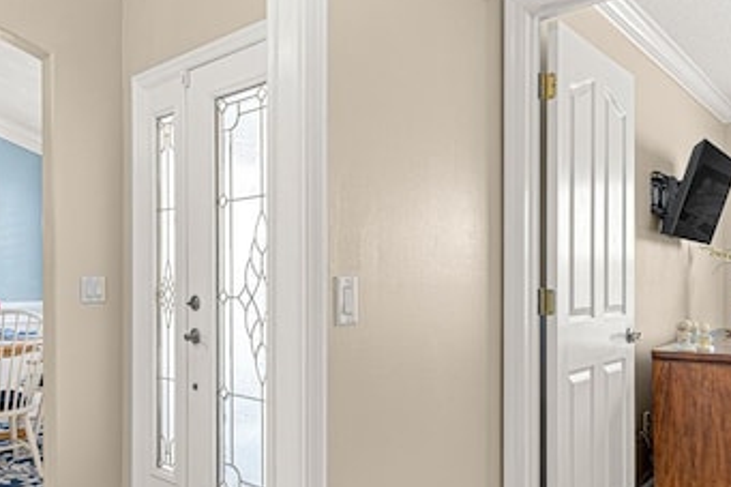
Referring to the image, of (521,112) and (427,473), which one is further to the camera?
(521,112)

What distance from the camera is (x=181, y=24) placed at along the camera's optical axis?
285 cm

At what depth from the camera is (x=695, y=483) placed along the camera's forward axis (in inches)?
127

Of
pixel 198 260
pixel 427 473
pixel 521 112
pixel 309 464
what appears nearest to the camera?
pixel 309 464

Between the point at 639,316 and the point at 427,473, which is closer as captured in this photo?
the point at 427,473

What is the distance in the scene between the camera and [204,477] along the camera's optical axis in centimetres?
265

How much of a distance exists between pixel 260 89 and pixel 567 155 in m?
1.21

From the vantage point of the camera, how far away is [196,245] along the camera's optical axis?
9.07ft

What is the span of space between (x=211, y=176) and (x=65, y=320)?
3.32ft

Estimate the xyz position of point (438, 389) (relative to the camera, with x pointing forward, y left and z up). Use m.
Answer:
(1.99, -0.22, -0.45)

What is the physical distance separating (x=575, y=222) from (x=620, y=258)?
21.6 inches

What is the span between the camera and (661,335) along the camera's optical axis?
412 cm

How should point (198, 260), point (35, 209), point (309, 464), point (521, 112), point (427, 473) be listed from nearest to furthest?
point (309, 464) < point (427, 473) < point (521, 112) < point (198, 260) < point (35, 209)

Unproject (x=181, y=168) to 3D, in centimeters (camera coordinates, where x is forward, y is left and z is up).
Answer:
(285, 85, 34)

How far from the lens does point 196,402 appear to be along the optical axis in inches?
107

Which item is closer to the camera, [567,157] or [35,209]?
[567,157]

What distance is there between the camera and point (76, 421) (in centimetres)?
290

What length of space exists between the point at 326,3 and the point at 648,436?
10.5ft

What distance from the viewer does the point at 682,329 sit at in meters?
3.86

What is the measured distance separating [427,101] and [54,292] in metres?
1.97

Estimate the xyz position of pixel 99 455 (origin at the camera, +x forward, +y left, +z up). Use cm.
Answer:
(298, 132, -105)

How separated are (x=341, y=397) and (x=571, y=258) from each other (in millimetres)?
1230

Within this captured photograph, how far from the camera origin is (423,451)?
1918mm
